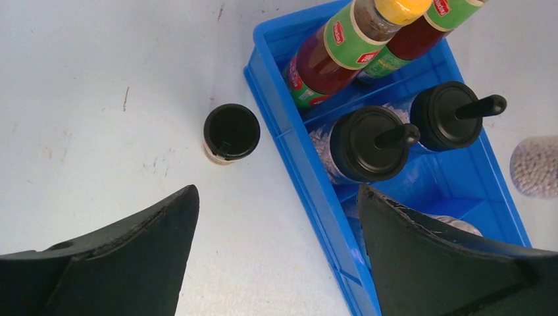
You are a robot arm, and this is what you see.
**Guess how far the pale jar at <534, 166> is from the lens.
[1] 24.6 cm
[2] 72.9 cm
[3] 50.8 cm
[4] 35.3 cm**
1

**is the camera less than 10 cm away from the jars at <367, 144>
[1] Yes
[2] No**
2

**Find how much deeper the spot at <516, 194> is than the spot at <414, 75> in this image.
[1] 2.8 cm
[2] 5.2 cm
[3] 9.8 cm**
3

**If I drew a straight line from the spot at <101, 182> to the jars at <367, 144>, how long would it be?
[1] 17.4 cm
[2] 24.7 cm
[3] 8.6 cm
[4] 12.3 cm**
2

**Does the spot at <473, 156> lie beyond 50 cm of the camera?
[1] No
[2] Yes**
1

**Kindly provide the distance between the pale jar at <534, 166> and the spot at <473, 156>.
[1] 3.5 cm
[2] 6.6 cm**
2

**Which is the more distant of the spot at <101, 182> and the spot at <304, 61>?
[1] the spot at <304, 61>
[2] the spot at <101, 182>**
2

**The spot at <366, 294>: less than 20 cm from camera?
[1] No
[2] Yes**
1

